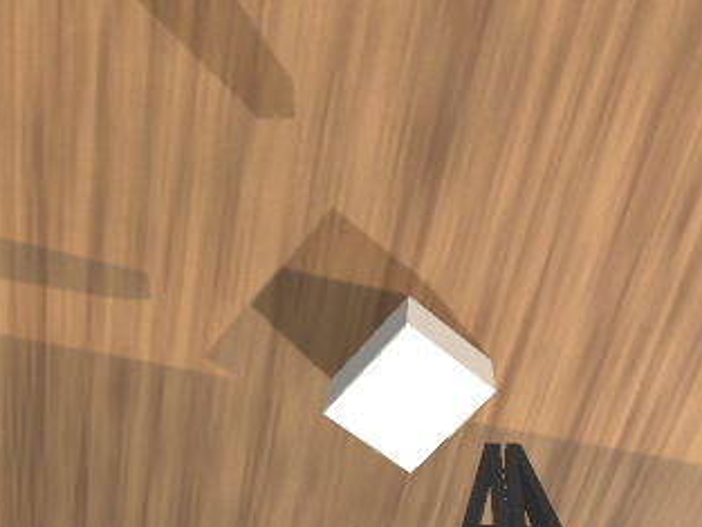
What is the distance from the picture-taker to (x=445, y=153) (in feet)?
0.48

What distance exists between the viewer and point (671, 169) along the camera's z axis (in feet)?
0.47

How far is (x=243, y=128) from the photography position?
15.1 centimetres

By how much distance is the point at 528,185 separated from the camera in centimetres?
14.8

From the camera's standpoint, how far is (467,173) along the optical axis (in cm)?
14.8
